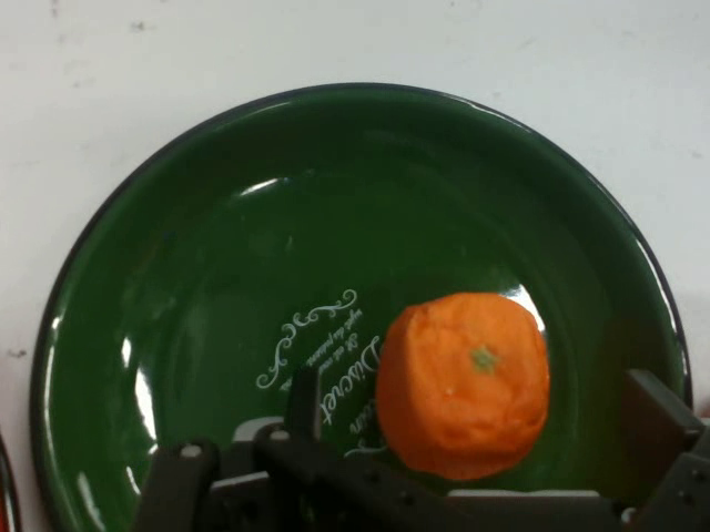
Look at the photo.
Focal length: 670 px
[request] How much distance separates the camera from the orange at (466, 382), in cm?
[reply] about 22 cm
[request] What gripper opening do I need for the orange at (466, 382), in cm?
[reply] about 6 cm
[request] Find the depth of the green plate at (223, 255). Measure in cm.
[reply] about 27 cm
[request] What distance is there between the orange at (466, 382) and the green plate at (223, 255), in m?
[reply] about 0.11 m
